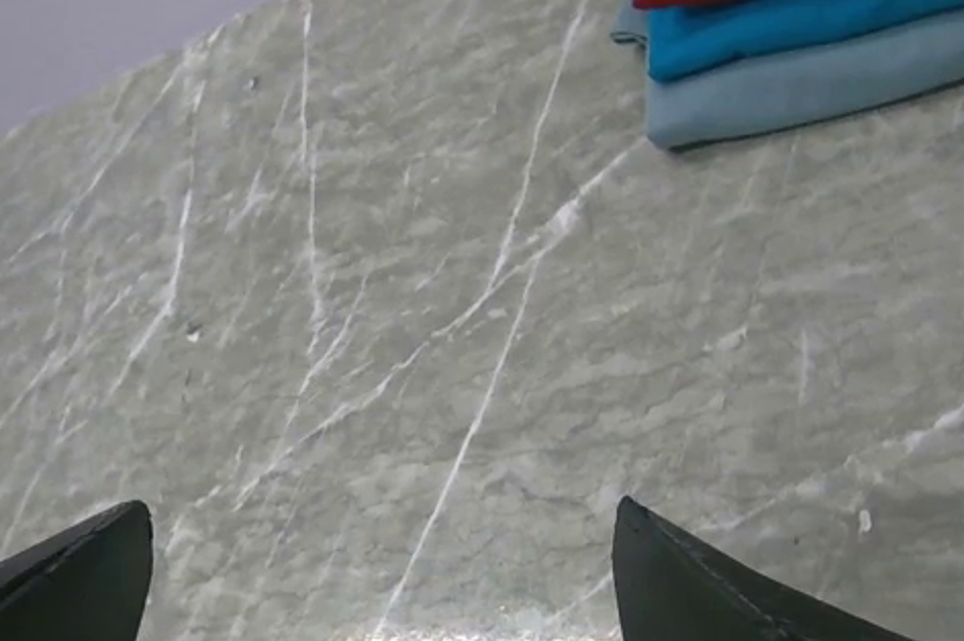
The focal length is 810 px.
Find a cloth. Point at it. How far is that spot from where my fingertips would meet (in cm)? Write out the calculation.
Where the fingertips would meet: pixel (377, 524), depth ≈ 14.9 cm
Cloth: pixel (805, 86), depth ≈ 30.9 cm
Ahead = object depth - fingertip depth = 30.9 - 14.9 = 16.0 cm
Right of the fingertips ≈ 16.0 cm
Down from the fingertips ≈ -15.0 cm
Distance = √(ahead² + right² + down²) = √(16.0² + 16.0² + (-15.0)²) = 27.1 cm
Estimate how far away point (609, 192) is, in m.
0.364
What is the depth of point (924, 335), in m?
0.272
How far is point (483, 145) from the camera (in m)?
0.418
